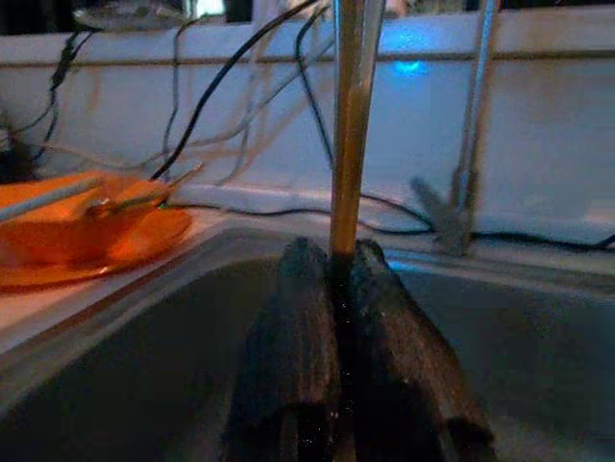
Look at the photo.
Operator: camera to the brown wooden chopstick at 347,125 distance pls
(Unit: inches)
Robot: Roughly 3.0 inches.
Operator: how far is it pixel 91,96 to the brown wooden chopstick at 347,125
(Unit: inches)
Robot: Roughly 23.7 inches.
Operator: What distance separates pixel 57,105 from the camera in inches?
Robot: Roughly 22.9 inches.
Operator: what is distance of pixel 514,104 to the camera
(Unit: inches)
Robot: Roughly 14.5 inches.
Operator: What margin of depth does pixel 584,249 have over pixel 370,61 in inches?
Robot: Roughly 12.0 inches.
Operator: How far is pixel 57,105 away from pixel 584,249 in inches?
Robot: Roughly 28.1 inches.
